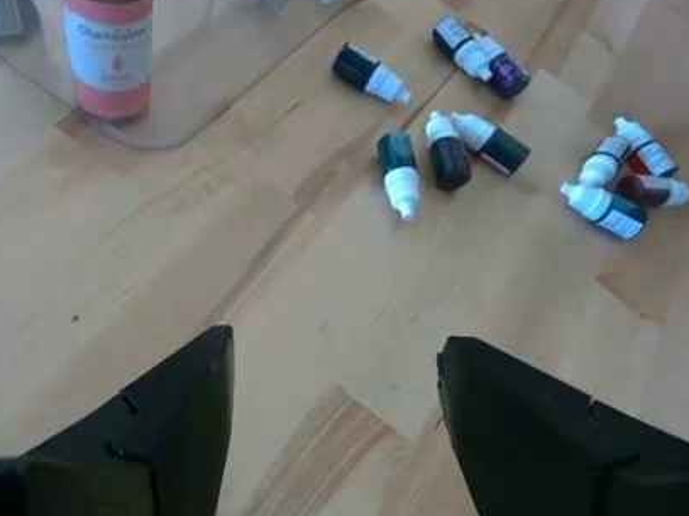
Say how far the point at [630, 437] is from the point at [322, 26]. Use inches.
12.7 inches
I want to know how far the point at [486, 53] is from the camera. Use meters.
0.354 meters
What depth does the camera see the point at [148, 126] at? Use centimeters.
26.4 centimeters
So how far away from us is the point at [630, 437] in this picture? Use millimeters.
69 millimeters
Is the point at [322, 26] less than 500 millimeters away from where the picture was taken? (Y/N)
Y
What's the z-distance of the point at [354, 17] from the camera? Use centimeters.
35.6 centimeters
